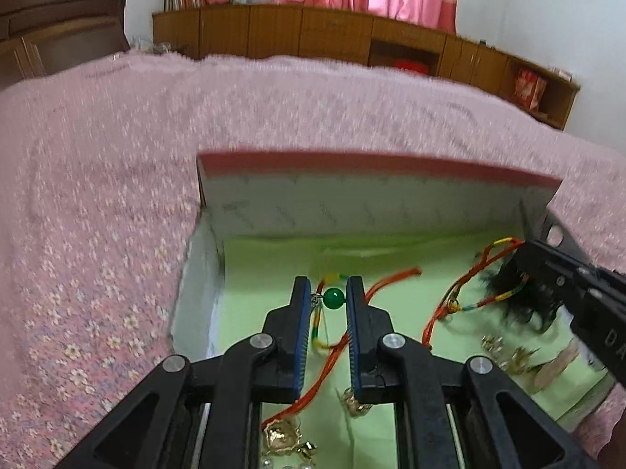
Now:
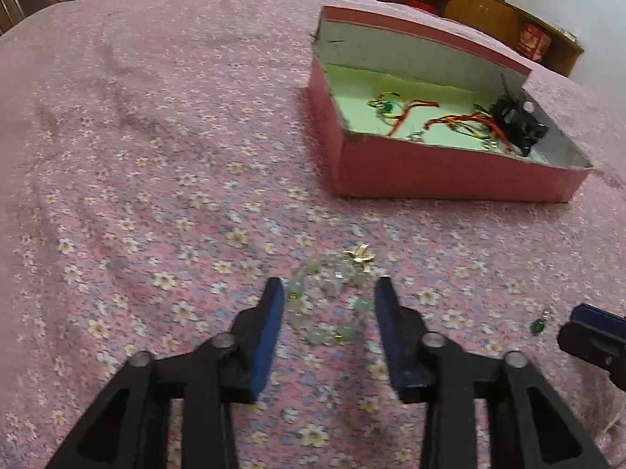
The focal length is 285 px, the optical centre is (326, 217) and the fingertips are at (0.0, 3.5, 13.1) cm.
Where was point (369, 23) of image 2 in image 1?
[289, 167]
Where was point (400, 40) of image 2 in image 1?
[351, 185]
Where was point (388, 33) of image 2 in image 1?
[326, 178]
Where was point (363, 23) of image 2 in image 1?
[279, 170]
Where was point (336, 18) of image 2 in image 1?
[229, 169]
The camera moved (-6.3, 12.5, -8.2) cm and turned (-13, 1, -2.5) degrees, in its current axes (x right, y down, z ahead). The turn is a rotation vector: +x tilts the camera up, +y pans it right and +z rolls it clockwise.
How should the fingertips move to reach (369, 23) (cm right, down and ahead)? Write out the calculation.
In image 1: (289, 167)
Lens distortion: too large to triangulate
Depth by eye ≈ 22.4 cm
Right of the camera ≈ 4.1 cm
Down from the camera ≈ -18.5 cm
From the fingertips = (right, down, depth) - fingertips = (4.1, -18.5, 22.4) - (0.0, 3.5, 13.1) = (4.1, -22.0, 9.3) cm
Between the fingers? no
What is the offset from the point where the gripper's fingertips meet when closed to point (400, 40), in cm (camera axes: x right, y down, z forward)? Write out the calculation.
In image 1: (351, 185)
Lens distortion: too large to triangulate
Depth by eye ≈ 24.1 cm
Right of the camera ≈ 7.5 cm
Down from the camera ≈ -17.9 cm
From the fingertips = (right, down, depth) - fingertips = (7.5, -17.9, 24.1) - (0.0, 3.5, 13.1) = (7.5, -21.4, 11.0) cm
Between the fingers? no
